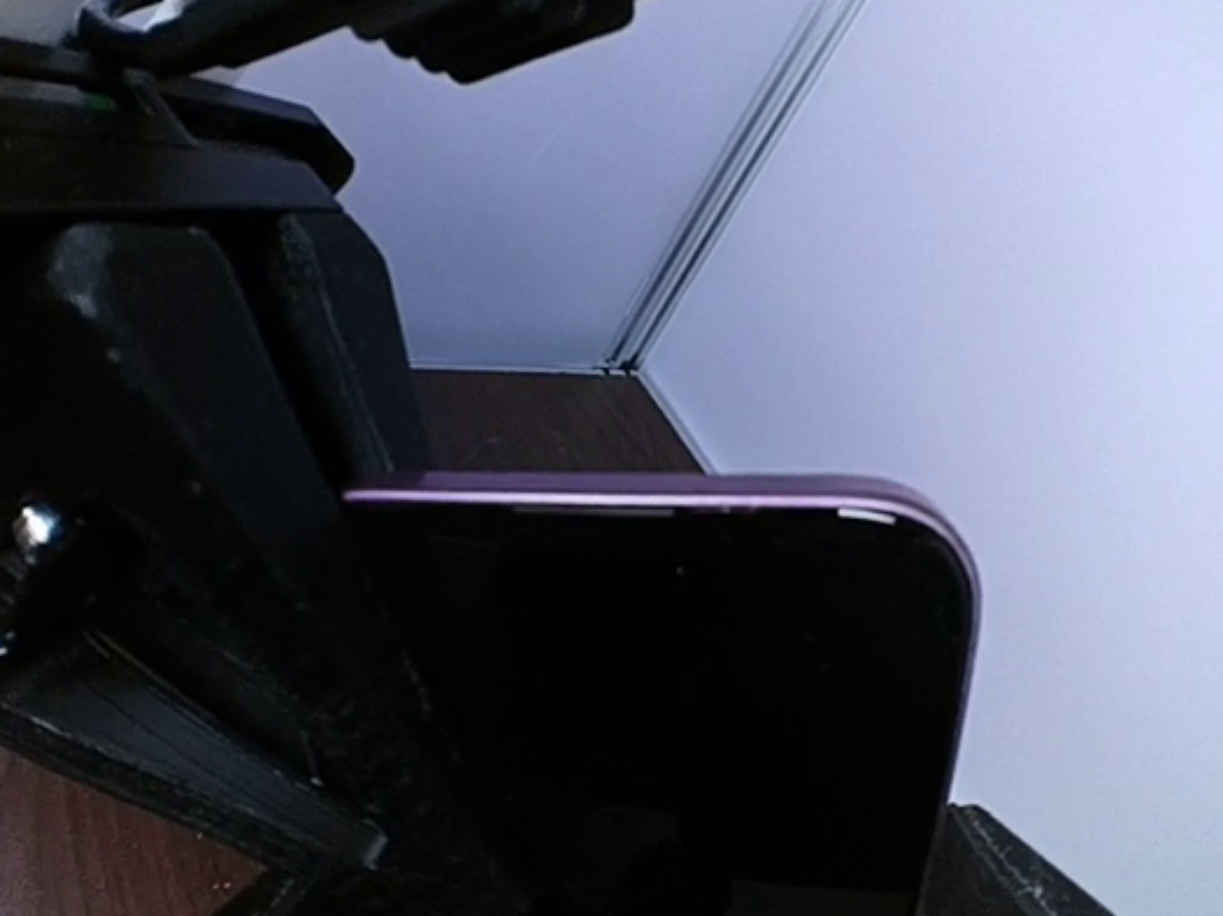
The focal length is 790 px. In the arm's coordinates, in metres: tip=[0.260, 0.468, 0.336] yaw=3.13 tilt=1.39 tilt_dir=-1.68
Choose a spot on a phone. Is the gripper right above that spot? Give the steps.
Phone: at (701, 668)
Spot straight below the gripper: (645, 866)
Gap right in the picture ≈ -0.013 m (measured in the arm's xy plane; from this camera angle, the point appears right of the landing spot)
Gap up in the picture ≈ 0.003 m
Picture right, in the arm's axes = (cos(yaw), sin(yaw)) = (cos(3.13), sin(3.13)) = (-1.000, 0.012)
Picture up, in the arm's axes = (-sin(yaw), cos(yaw)) = (-0.012, -1.000)
Move = gap right × picture right + gap up × picture up = -0.013 × (-1.000, 0.012) + 0.003 × (-0.012, -1.000) = (0.013, -0.003) m
Goal = tip + move = (0.260, 0.468) + (0.013, -0.003) = (0.273, 0.465) m
Distance to move = √(0.013² + (-0.003)²) = 0.013 m
Lined up (within 0.02 m)? 0.013 < 0.02, so yes
